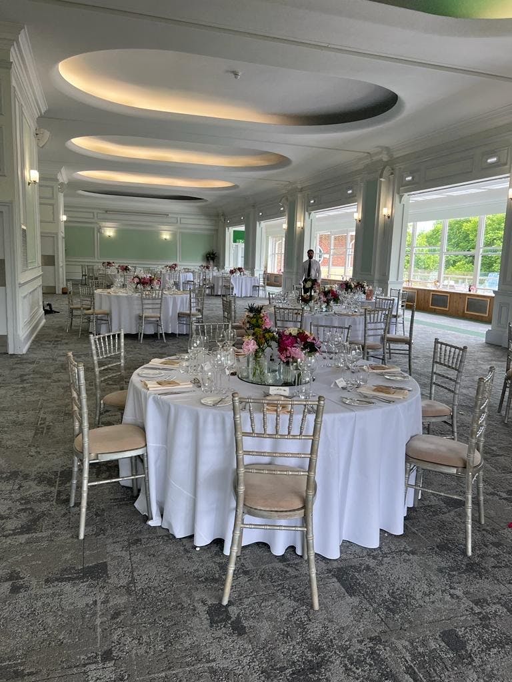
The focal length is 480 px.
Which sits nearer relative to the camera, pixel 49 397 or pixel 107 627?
pixel 107 627

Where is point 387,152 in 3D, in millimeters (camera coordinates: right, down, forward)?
(2921, -4179, 10742)

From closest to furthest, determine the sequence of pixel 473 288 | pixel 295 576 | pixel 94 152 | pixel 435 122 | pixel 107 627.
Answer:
pixel 107 627, pixel 295 576, pixel 435 122, pixel 94 152, pixel 473 288

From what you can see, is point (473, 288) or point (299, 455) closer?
point (299, 455)

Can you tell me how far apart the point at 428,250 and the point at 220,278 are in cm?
759

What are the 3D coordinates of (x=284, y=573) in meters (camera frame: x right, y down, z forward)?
(0.14, 1.17, 2.43)

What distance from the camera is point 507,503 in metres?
3.24

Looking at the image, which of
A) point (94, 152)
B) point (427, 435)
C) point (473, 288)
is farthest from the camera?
point (473, 288)

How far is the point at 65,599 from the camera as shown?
7.25ft

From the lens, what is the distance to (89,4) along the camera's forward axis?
480cm

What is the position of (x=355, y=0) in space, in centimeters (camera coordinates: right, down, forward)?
(95, -324, 461)

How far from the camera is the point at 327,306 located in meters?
7.66

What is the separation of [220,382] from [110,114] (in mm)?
7353

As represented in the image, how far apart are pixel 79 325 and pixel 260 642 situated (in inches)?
364

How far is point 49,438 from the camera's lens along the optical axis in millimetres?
4086

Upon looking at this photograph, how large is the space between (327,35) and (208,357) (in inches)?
166

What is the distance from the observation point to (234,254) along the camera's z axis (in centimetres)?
2344

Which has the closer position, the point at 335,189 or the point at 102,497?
the point at 102,497

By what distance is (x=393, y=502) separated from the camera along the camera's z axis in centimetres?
279

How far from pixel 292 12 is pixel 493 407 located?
4.67 m

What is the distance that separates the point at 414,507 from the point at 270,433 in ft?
4.34

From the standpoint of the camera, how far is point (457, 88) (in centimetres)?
690

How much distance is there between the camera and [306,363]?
3021 mm
